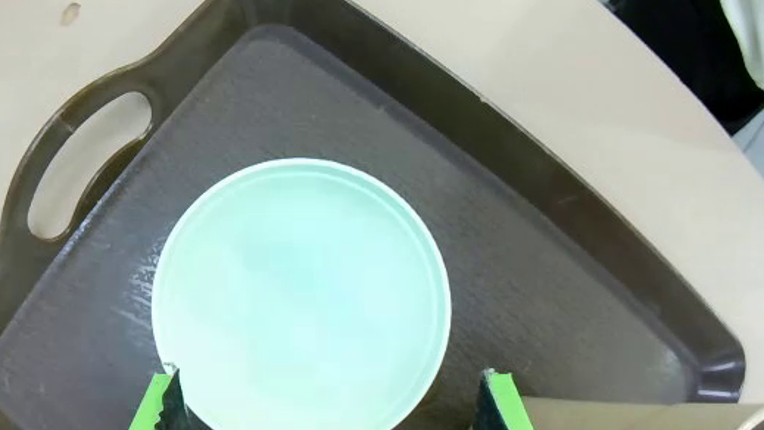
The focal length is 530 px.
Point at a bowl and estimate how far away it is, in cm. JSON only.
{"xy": [303, 307], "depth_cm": 21.5}
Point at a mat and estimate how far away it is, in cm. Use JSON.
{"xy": [552, 265], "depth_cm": 26.4}
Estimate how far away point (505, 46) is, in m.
0.288
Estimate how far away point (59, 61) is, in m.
0.251
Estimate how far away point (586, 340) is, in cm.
26.1
